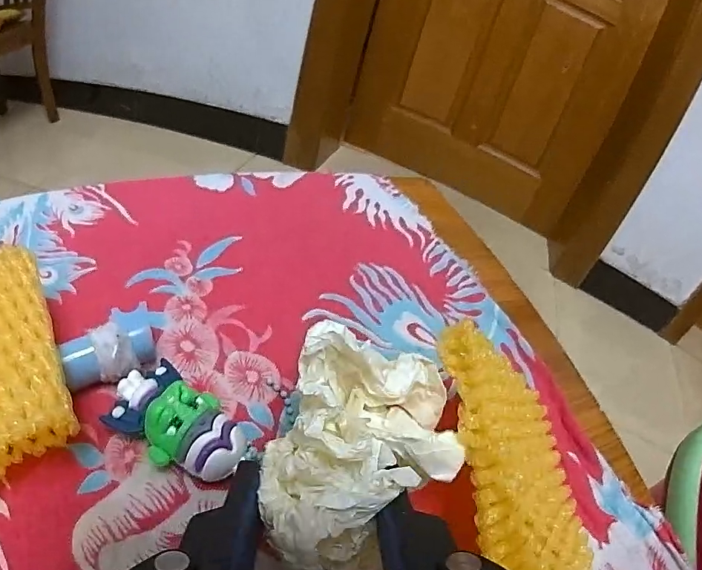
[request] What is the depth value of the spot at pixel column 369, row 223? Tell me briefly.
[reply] The spot at pixel column 369, row 223 is at a depth of 9.7 in.
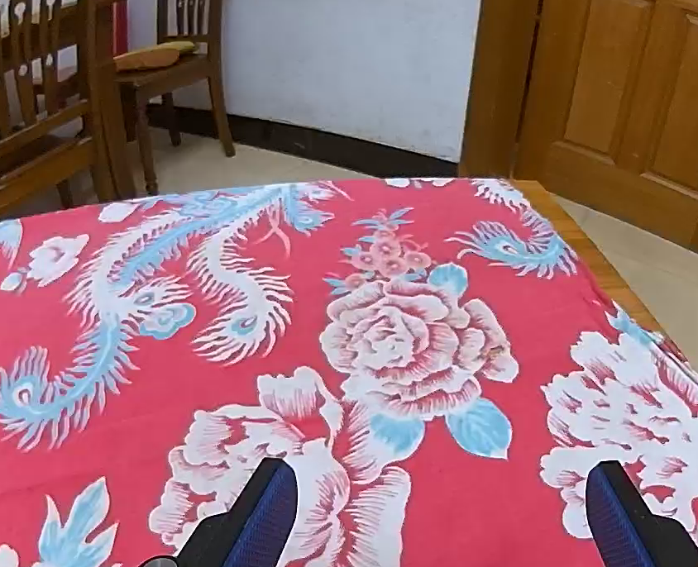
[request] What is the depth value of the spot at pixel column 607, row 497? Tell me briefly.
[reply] The spot at pixel column 607, row 497 is at a depth of 3.6 in.
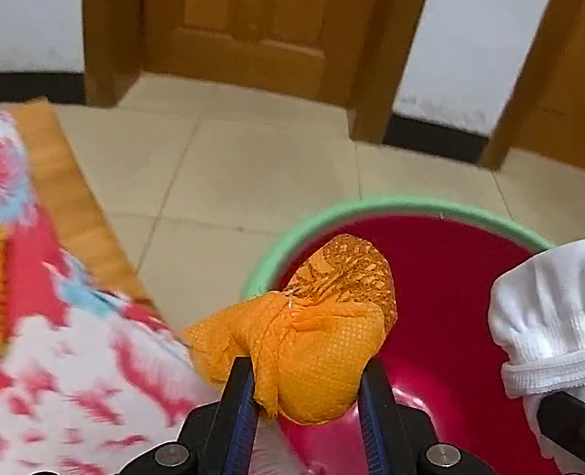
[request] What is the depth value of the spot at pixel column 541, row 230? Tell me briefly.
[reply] The spot at pixel column 541, row 230 is at a depth of 48.4 in.
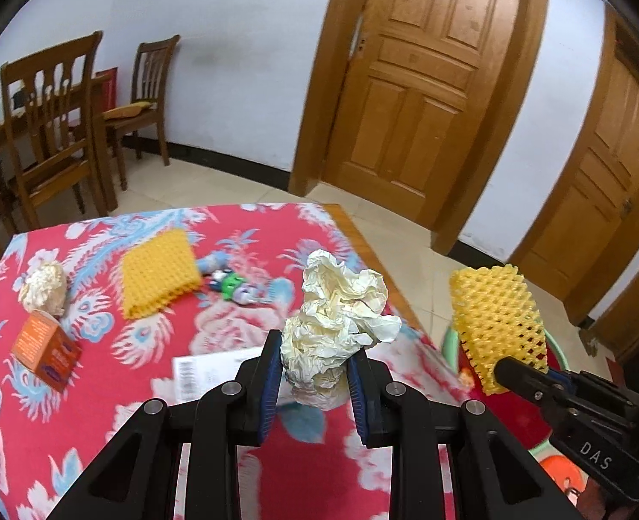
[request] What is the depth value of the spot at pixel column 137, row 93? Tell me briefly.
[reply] The spot at pixel column 137, row 93 is at a depth of 48.1 in.
